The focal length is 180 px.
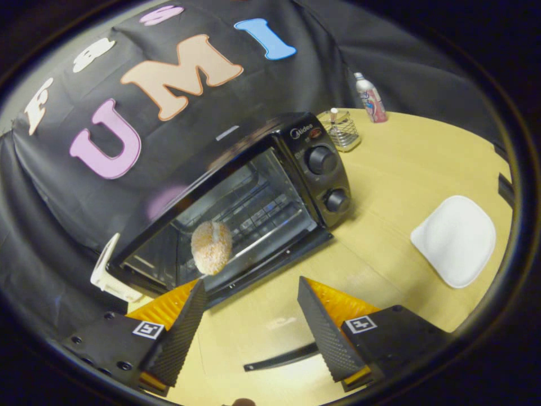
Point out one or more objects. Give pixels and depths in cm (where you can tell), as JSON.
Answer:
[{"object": "food", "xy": [212, 247], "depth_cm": 20.5}, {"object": "toaster oven", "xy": [248, 198]}, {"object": "table", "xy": [394, 169], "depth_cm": 30.6}, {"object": "door", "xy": [275, 260], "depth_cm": 24.2}]

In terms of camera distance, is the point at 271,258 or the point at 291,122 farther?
the point at 271,258

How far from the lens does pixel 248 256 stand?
0.258 meters

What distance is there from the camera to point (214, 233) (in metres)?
0.218

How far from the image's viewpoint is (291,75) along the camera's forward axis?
1.819ft

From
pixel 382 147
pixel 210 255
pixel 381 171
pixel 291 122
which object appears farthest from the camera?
pixel 382 147

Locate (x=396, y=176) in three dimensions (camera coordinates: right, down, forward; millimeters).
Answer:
(244, -61, 292)

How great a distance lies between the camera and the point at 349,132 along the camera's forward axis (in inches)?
15.74

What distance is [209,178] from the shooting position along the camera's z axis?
0.163m

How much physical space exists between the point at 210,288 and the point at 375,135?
1.882ft

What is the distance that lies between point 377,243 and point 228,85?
2.178ft

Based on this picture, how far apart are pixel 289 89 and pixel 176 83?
16.33 inches

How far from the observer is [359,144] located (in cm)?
43.5

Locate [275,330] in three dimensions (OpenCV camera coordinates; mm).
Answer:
(12, 186, 182)

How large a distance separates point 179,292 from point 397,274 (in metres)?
0.234

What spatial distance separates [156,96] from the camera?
426 mm

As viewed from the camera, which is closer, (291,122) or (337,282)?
(291,122)

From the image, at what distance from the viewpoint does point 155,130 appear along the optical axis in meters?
0.490
